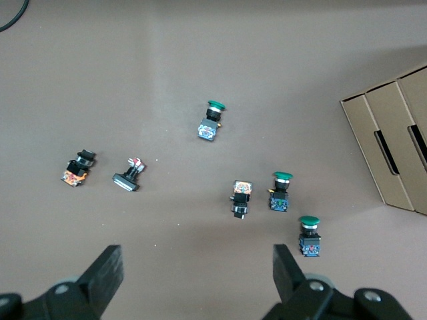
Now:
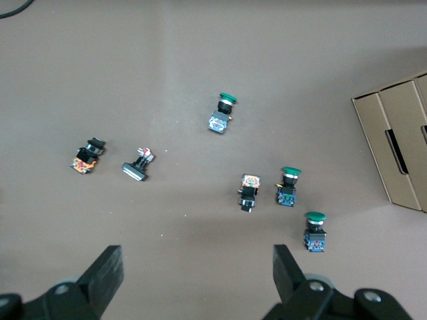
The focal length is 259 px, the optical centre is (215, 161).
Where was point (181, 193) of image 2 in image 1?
[173, 201]
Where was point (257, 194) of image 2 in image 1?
[250, 200]
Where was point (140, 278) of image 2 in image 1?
[135, 289]
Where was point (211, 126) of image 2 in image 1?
[200, 134]
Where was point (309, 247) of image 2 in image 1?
[304, 252]
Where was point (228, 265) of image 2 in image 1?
[223, 273]
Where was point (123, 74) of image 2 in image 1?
[111, 85]
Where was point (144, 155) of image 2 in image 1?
[134, 165]
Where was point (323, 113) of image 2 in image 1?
[312, 117]
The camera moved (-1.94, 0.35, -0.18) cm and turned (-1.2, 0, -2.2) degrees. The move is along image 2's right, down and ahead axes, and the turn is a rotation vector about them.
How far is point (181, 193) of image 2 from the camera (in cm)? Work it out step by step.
Match in image 1: (173, 201)
Lens distortion: small
With the camera's turn undone = (173, 201) rotated by (1.2, 0, 2.2) degrees = (172, 194)
Parallax in x = 172 - 181 = -9 px, too small to triangulate
Estimated depth ≈ 55.1 cm
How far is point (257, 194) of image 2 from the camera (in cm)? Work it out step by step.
Match in image 1: (250, 200)
Lens distortion: small
With the camera's turn undone = (250, 200) rotated by (1.2, 0, 2.2) degrees = (248, 196)
Parallax in x = 248 - 257 = -9 px, too small to triangulate
Estimated depth ≈ 55.0 cm
